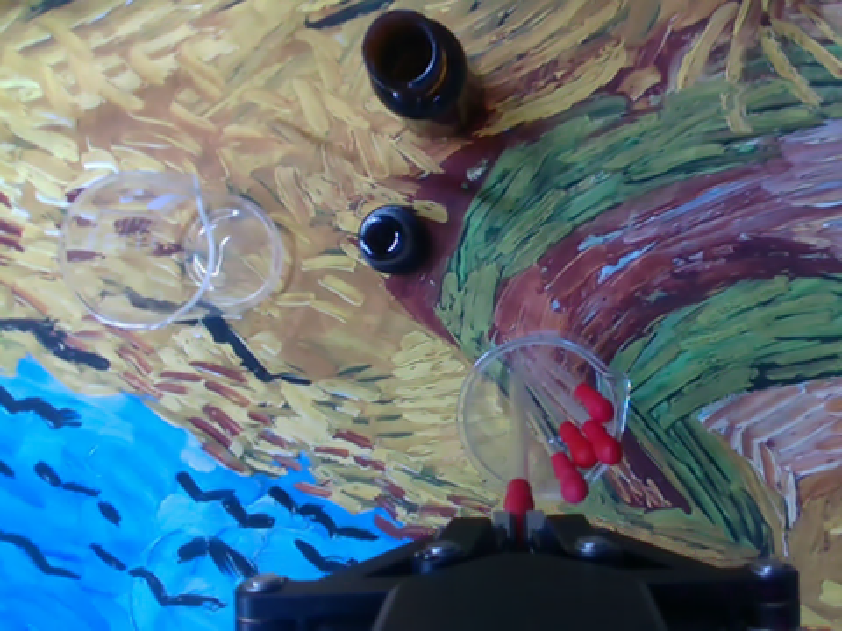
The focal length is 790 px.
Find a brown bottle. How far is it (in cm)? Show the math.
Location: (423, 79)
Edges: (377, 96), (463, 53)
Span in pixels = sqrt((463 - 377)**2 + (96 - 53)**2) = 96 px
True span ~ 5.2 cm
Distance = focal length * true span / span in pixels = 790 * 5.2 / 96 = 42.8 cm
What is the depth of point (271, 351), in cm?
52.3
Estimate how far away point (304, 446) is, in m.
0.52
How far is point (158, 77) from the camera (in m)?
0.52
